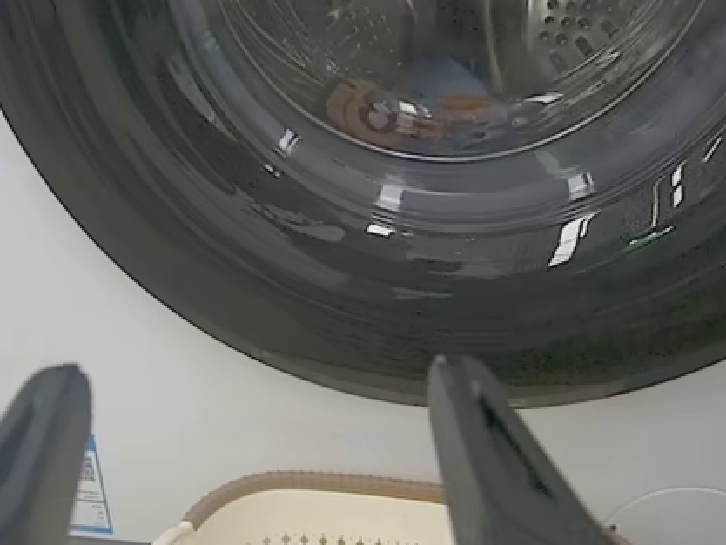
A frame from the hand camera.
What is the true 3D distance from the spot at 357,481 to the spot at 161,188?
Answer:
224 mm.
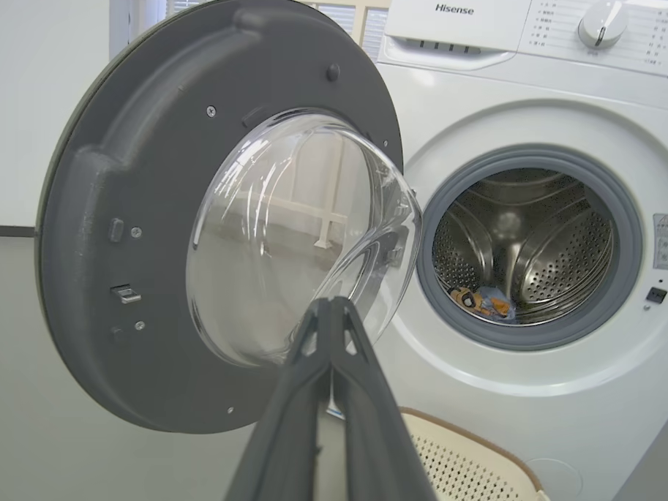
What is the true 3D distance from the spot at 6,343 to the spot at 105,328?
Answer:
840 mm.
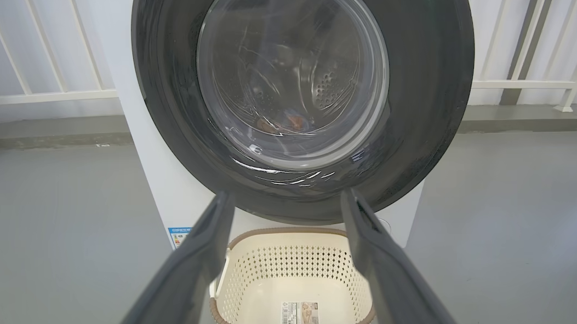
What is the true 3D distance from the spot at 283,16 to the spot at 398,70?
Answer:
186 mm.
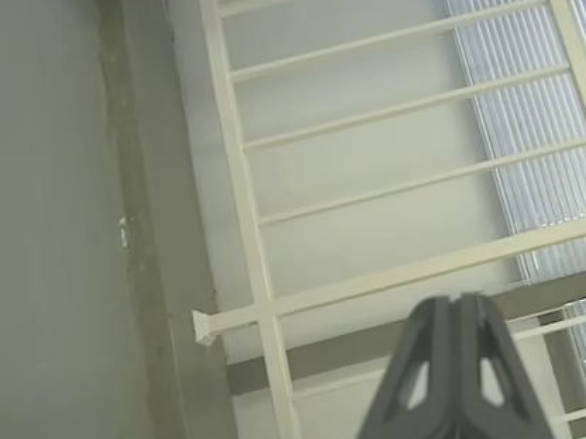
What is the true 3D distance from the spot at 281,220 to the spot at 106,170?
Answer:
334 mm.
